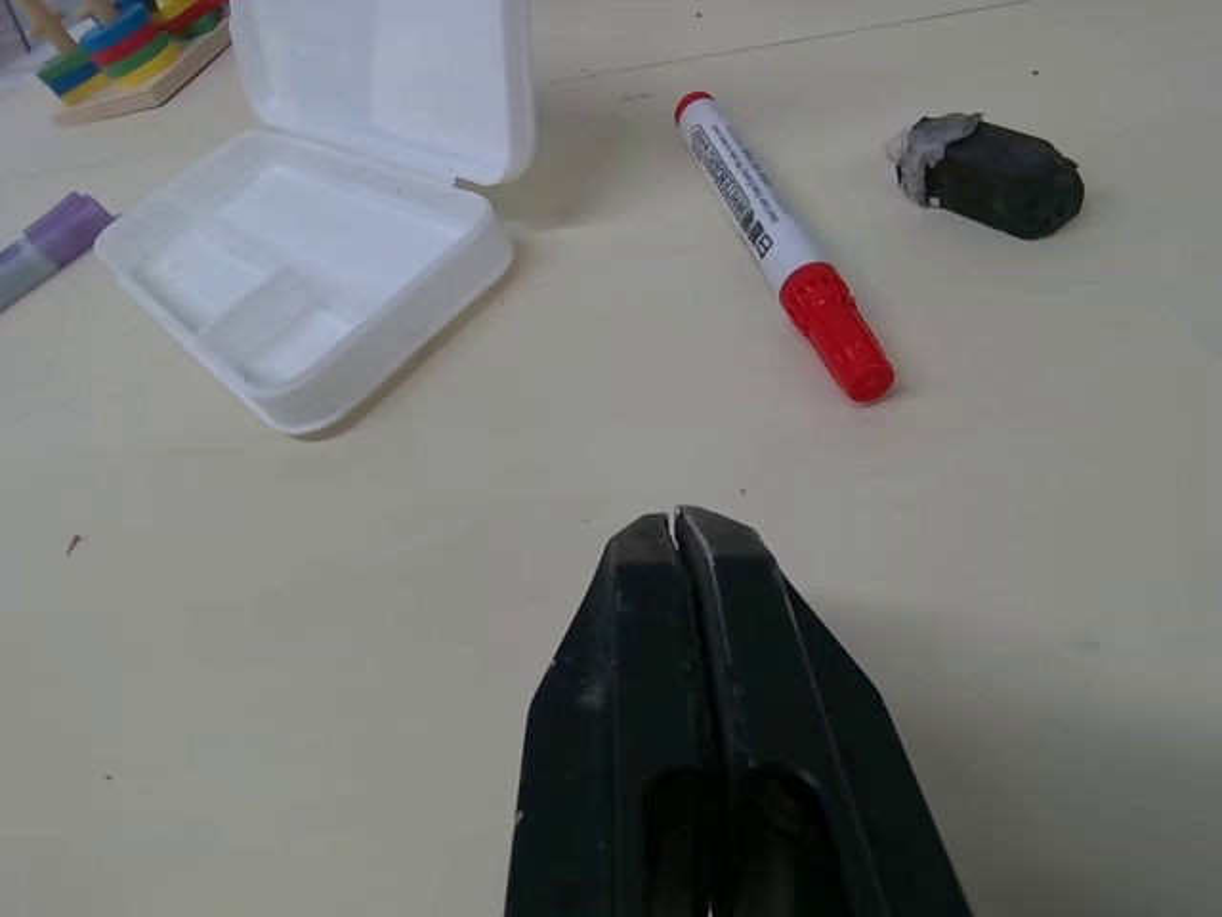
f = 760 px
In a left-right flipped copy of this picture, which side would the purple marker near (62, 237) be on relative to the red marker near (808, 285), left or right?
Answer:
Right
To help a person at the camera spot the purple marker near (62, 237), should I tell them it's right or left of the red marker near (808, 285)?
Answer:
Left
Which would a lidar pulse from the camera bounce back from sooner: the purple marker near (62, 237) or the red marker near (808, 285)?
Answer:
The red marker
